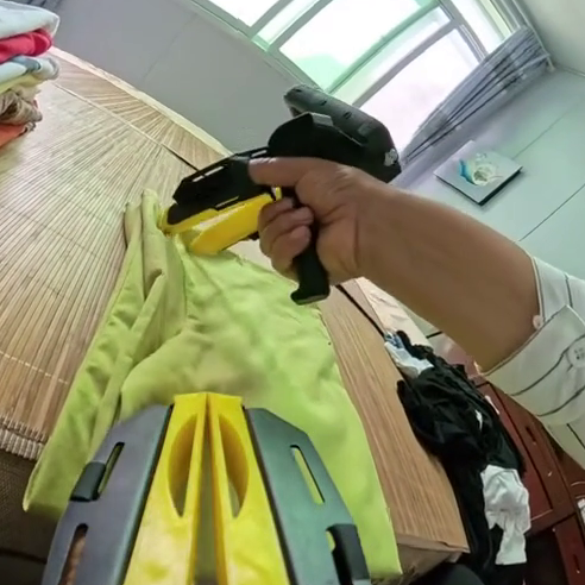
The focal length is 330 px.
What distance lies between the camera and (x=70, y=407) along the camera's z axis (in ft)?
0.500

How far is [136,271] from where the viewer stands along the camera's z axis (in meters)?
0.301

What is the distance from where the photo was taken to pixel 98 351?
0.646 feet

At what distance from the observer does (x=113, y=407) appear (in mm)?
171

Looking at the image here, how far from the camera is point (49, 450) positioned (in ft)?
0.418

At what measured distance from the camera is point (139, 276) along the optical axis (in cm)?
30.0

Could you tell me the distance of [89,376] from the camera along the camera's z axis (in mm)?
177

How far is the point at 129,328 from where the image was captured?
236mm
